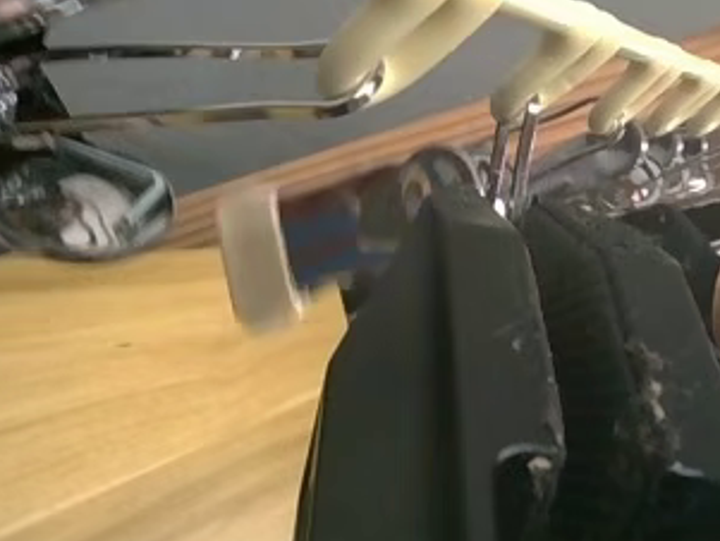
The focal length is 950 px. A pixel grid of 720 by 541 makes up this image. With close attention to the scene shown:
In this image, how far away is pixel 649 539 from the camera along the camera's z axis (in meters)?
0.066

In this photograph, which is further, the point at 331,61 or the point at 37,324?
the point at 37,324

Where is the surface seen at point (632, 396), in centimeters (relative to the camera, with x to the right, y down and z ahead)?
(1.9, 0.9, 6.7)

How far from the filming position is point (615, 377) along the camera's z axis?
69 mm

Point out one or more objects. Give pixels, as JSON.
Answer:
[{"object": "clip", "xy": [505, 159]}]

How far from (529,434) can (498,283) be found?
0.044ft

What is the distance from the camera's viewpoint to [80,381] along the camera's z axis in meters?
0.393

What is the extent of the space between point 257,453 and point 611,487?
1.376 ft

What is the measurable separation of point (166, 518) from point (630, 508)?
14.14 inches

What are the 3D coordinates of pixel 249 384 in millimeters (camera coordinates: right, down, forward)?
(-55, 57, 496)

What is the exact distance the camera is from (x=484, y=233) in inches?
3.07

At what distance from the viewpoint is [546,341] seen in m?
0.071

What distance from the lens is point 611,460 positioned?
2.63 inches

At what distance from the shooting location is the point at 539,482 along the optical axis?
0.064 m

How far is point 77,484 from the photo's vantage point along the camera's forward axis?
0.369 m
